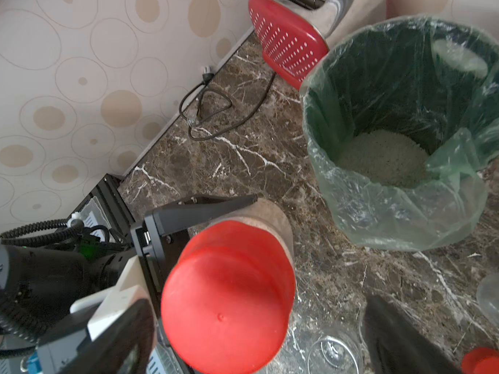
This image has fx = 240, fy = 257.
Is the red lid at (231, 282) rightward of where the gripper currently is? Write 1 for yes and 0 for no.
0
How far forward along the tool axis does the red lid at (231, 282) sit relative to the gripper's fingertips?
18 mm.
